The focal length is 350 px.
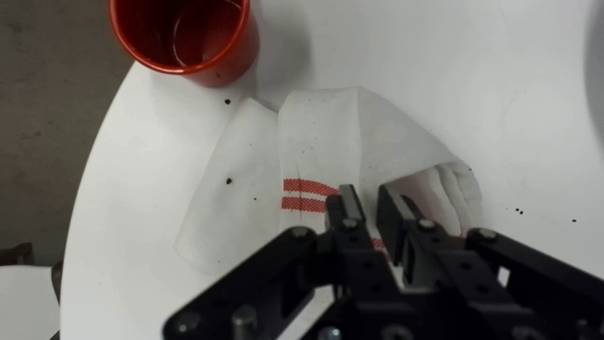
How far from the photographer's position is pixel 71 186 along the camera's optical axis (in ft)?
3.410

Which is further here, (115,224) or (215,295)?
(115,224)

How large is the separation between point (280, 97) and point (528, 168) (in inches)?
8.47

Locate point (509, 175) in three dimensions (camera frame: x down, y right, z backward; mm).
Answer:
(4, 173, -288)

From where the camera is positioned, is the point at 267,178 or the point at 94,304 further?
the point at 94,304

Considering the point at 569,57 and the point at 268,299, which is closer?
the point at 268,299

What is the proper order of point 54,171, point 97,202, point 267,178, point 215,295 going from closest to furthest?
point 215,295
point 267,178
point 97,202
point 54,171

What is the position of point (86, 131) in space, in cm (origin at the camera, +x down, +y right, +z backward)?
(-11.5, -64.1, -103.0)

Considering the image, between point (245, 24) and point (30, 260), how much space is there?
1193 millimetres

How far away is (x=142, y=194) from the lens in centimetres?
31.2

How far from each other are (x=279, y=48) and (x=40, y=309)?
63.1 centimetres

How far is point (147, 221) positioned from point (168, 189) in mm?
36

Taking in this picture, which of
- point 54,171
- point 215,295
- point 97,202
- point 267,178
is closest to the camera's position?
point 215,295

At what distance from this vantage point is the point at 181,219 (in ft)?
1.021

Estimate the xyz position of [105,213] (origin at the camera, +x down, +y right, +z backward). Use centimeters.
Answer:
(3.9, -17.9, -31.5)

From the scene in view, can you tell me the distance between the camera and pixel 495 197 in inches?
11.42

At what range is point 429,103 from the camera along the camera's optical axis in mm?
290

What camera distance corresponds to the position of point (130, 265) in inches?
12.47

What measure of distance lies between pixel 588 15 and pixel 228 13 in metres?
0.293

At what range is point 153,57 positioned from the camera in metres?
0.251

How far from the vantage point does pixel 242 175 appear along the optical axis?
27.7cm

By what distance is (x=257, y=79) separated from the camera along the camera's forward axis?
29.9cm
